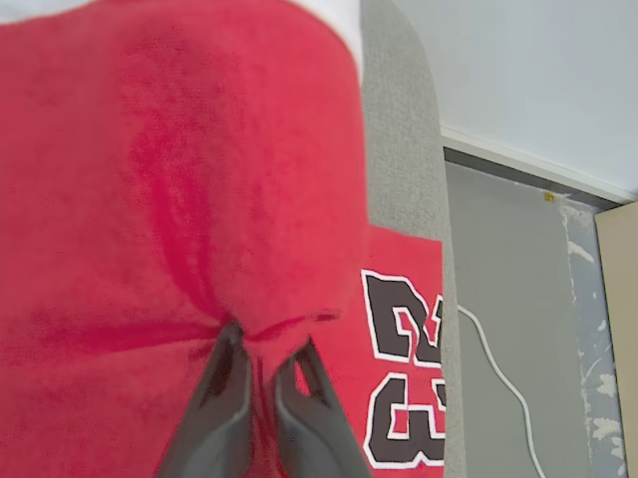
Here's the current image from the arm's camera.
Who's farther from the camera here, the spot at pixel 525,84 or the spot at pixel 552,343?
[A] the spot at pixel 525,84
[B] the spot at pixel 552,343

B

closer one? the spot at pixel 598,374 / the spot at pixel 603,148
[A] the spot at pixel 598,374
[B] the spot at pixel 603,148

B

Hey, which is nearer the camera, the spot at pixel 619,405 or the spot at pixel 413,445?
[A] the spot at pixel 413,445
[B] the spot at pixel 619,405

A

